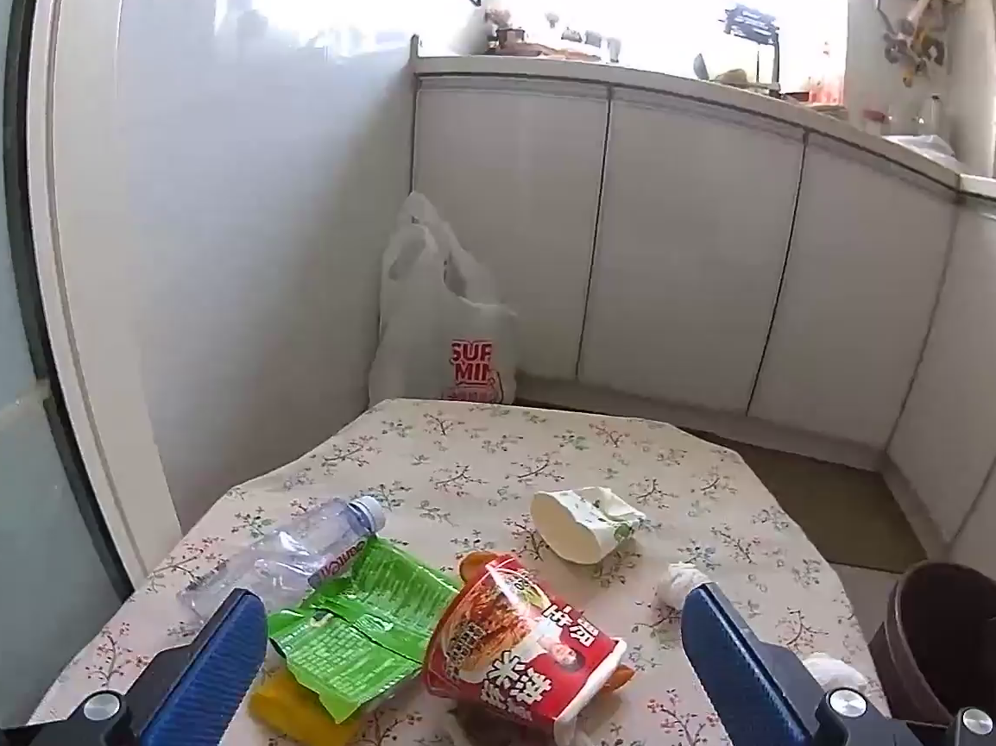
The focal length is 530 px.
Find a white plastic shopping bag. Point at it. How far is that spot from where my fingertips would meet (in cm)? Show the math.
Where the fingertips would meet: at (474, 587), depth ≈ 13.1 cm
White plastic shopping bag: at (449, 339), depth ≈ 97.2 cm
Forward = object depth − fingertip depth = 97.2 − 13.1 = 84.1 cm
Right of the fingertips ≈ -4.8 cm
Down from the fingertips ≈ -23.8 cm
Total distance = √(forward² + right² + down²) = √(84.1² + (-4.8)² + (-23.8)²) = 87.5 cm
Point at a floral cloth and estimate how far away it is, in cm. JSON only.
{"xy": [453, 472], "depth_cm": 54.5}
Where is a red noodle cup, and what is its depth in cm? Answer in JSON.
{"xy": [507, 647], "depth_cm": 23.9}
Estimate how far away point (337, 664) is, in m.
0.305
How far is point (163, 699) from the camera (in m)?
0.070
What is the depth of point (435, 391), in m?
1.005
